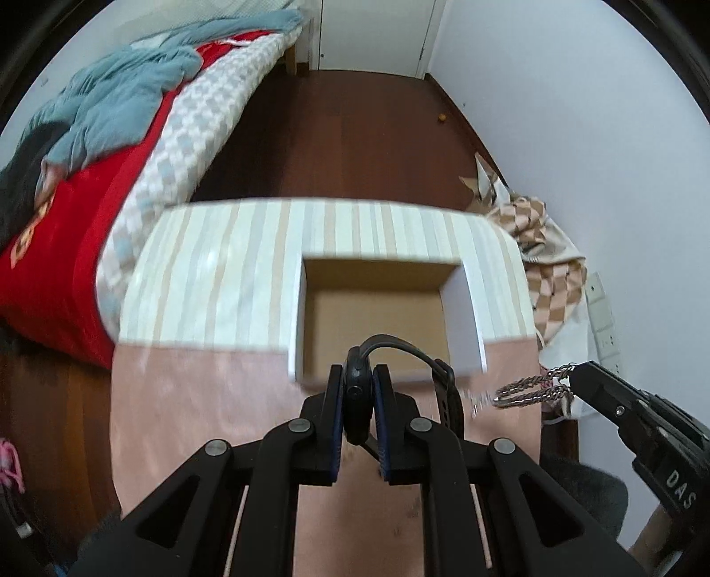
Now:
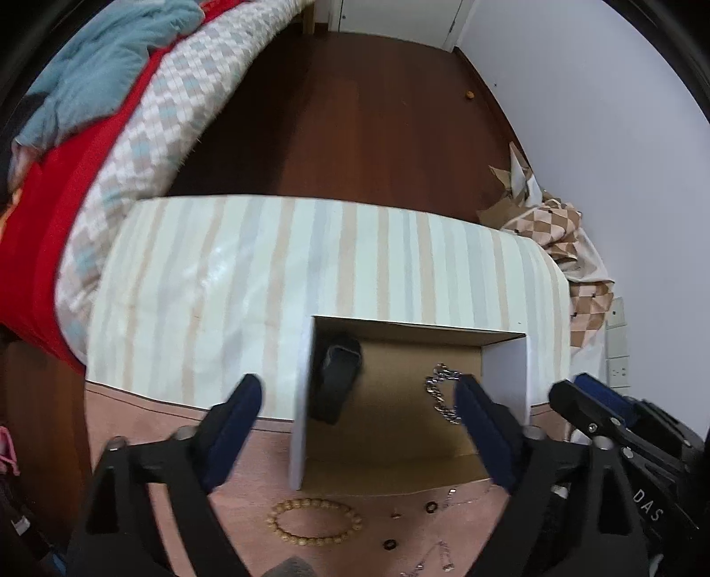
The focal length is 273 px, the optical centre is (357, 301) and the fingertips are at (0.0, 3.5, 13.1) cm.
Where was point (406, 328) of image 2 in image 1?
[370, 262]
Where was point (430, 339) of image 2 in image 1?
[397, 285]
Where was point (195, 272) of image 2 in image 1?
[218, 251]
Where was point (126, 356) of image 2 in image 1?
[157, 316]
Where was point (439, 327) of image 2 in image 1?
[398, 262]
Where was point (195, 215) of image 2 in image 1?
[217, 214]
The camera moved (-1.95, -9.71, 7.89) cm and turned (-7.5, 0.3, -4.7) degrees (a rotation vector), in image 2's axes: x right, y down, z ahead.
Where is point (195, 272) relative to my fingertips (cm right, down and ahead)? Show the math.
In image 1: (218, 251)
Lens distortion: too large to triangulate
Depth by eye: about 23.8 cm
Right of the camera: about -16.2 cm
Down from the camera: about -2.9 cm
From the fingertips = (right, down, depth) - fingertips = (-16.2, -2.9, 23.8) - (0.0, 3.5, 13.1) = (-16.2, -6.4, 10.7) cm
Between the fingers? no
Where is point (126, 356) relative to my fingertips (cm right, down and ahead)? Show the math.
In image 1: (157, 316)
Lens distortion: too large to triangulate
Depth by eye: about 20.3 cm
Right of the camera: about -23.9 cm
Down from the camera: about 5.7 cm
From the fingertips = (right, down, depth) - fingertips = (-23.9, 5.7, 20.3) - (0.0, 3.5, 13.1) = (-23.9, 2.2, 7.2) cm
Between the fingers? no
